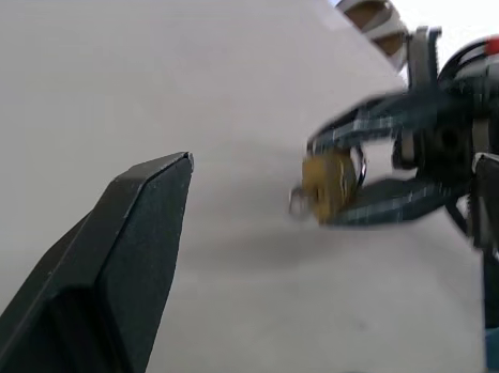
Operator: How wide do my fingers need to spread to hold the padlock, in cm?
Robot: Roughly 2.4 centimetres
